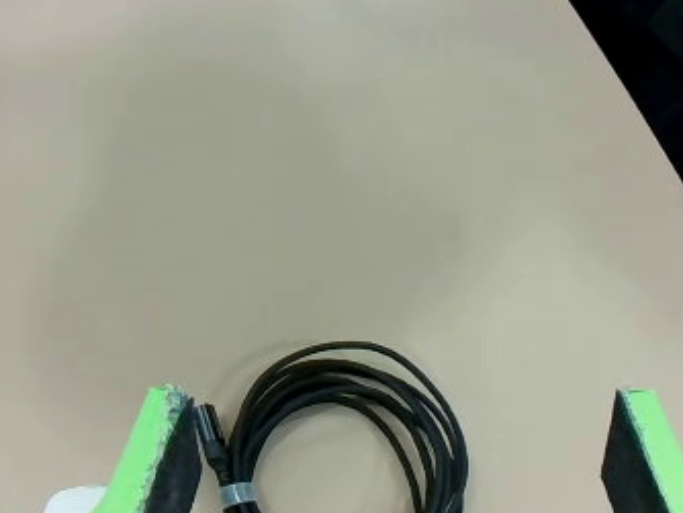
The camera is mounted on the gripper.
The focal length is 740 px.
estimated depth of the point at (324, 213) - 47.5 centimeters
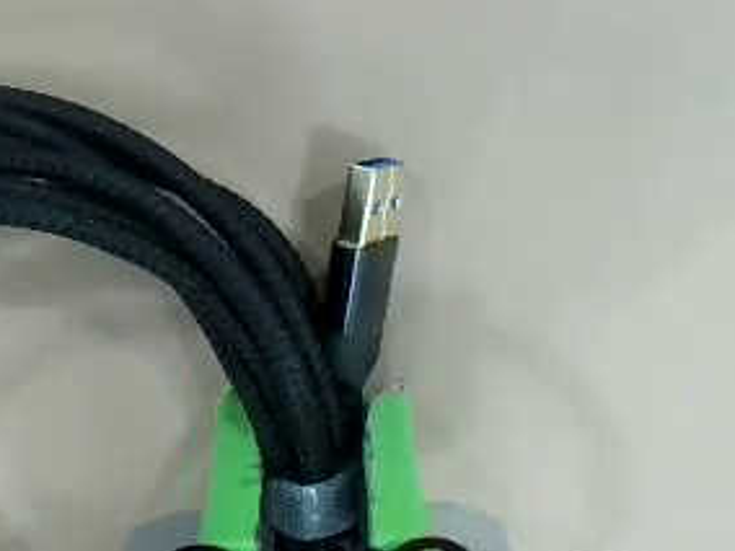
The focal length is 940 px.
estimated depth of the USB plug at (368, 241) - 13.9 centimeters
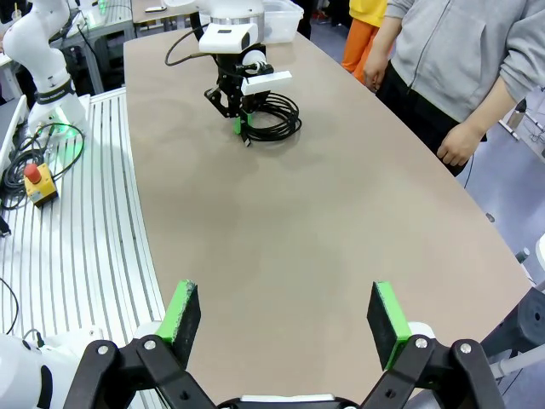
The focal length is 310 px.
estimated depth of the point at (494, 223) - 166.5 centimeters
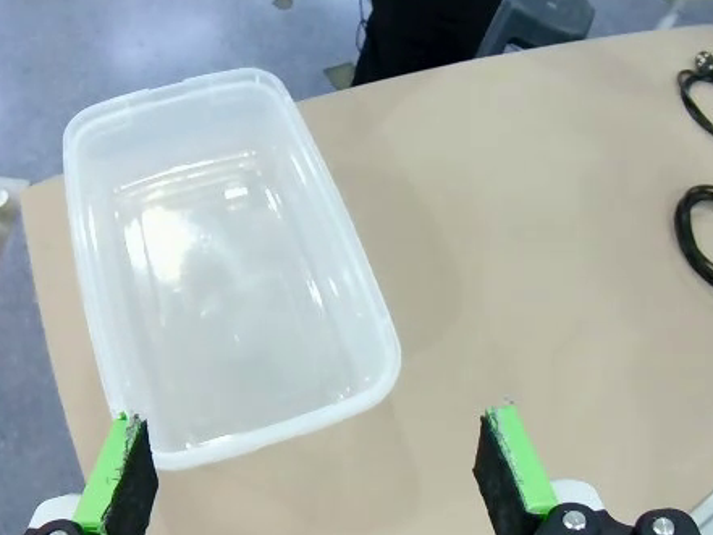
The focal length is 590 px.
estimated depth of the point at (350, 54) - 195.5 centimeters
